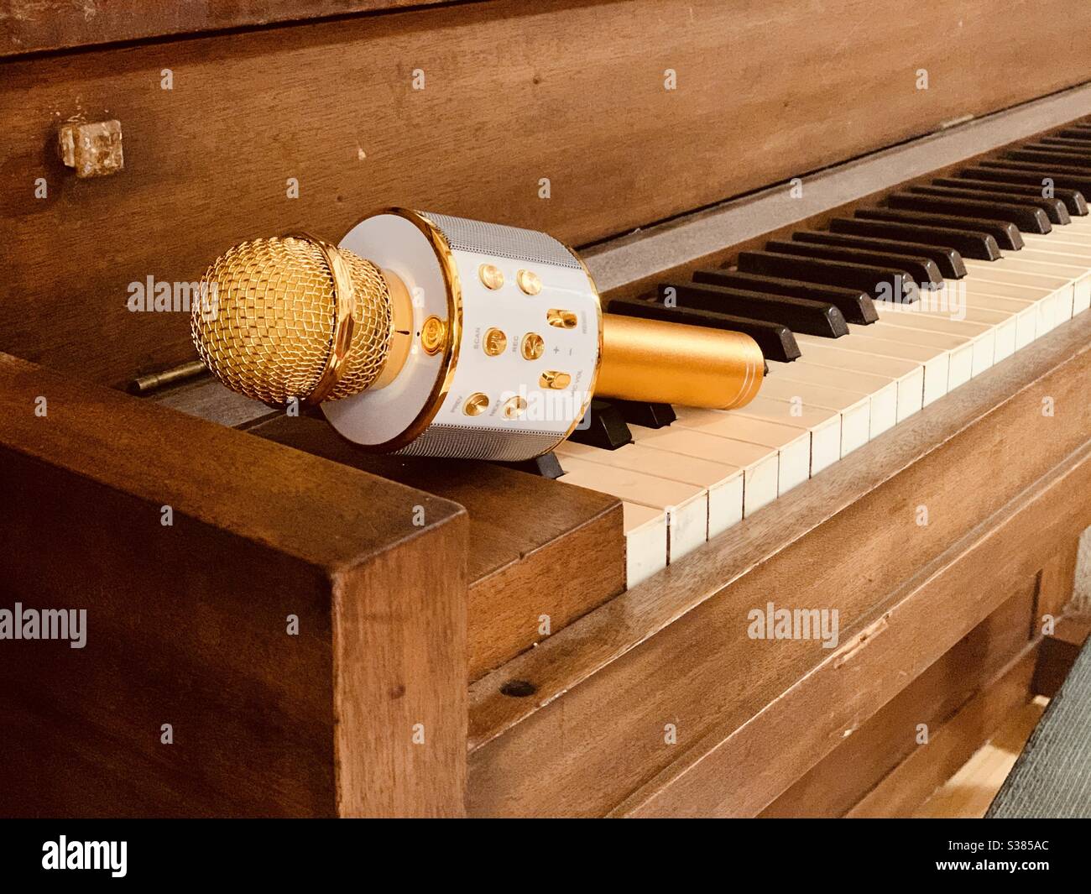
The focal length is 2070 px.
Estimate depth: the white plastic housing. Use centimeters. Answer: ~64.0 cm
The black piano key near 762,307 is how far from the camera? Use centimeters. Answer: ~91.9 cm
Say the depth of the microphone mesh head. Use centimeters. Answer: ~60.5 cm
in the picture how much farther away the surface at 438,3 is than the surface at 190,532
Use centimeters. Answer: ~26.5 cm
